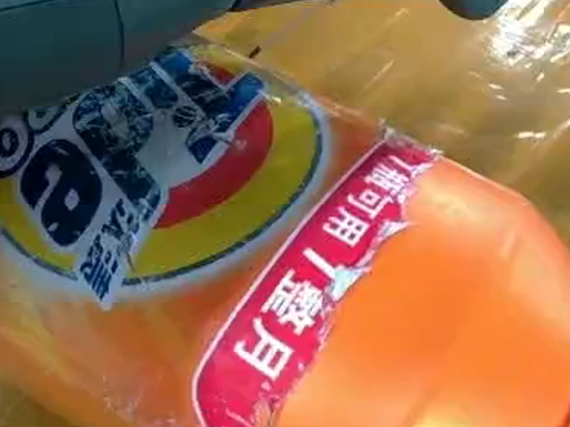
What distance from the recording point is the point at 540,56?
9.08 inches

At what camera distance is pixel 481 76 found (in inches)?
8.94

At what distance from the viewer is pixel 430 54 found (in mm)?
235

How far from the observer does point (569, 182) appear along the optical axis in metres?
0.200

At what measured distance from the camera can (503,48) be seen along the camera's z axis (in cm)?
23.4
